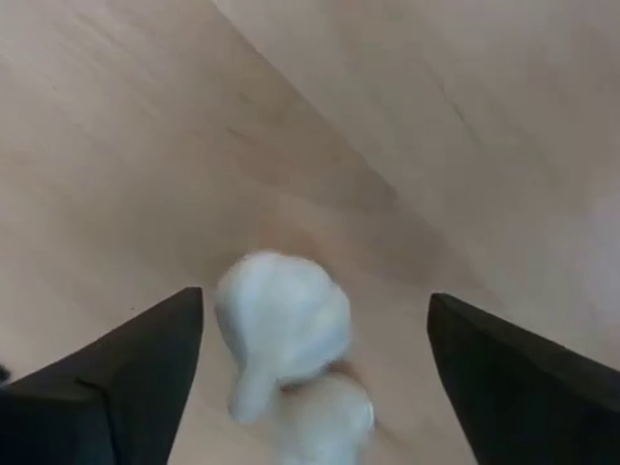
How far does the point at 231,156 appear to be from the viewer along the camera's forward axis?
0.100 metres

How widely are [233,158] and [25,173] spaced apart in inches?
2.42

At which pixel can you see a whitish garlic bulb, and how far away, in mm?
(279, 324), 100 mm

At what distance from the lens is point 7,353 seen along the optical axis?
0.514ft

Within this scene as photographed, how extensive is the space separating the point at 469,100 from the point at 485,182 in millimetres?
19

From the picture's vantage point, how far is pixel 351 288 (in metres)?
0.117

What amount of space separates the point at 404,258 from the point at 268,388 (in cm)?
4.7

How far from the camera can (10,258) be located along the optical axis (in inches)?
5.08

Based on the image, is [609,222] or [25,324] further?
[25,324]

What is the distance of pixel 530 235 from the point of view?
0.333 ft

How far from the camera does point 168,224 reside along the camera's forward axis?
4.45 inches

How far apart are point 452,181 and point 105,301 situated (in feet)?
0.365

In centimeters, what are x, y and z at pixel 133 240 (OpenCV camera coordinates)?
(-5.1, 0.2, 11.8)

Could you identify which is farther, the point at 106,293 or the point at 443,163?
the point at 106,293

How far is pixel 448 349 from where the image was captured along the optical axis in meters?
0.098

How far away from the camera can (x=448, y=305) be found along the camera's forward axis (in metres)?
0.098

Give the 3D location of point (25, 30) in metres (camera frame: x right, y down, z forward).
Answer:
(-0.064, -0.046, 0.090)
